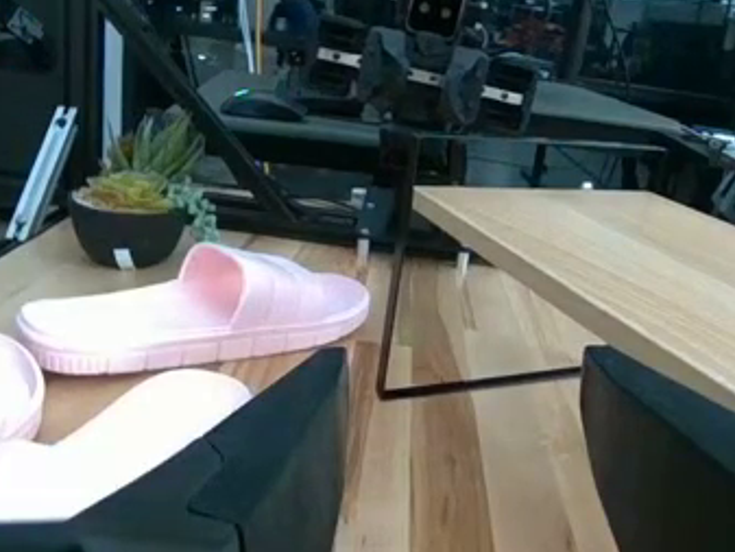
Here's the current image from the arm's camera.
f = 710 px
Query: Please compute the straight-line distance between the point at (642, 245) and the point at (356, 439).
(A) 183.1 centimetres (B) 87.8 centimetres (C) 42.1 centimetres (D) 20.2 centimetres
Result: (D) 20.2 centimetres
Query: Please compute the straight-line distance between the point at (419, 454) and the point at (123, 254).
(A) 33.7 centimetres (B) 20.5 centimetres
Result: (A) 33.7 centimetres
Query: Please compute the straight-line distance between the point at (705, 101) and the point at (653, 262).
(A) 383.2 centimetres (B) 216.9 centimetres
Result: (A) 383.2 centimetres
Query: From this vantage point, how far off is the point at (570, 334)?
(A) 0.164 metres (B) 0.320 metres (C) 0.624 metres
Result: (C) 0.624 metres
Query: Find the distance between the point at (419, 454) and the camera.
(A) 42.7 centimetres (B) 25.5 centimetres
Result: (A) 42.7 centimetres
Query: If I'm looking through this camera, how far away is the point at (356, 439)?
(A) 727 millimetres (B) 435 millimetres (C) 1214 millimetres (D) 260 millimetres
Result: (B) 435 millimetres
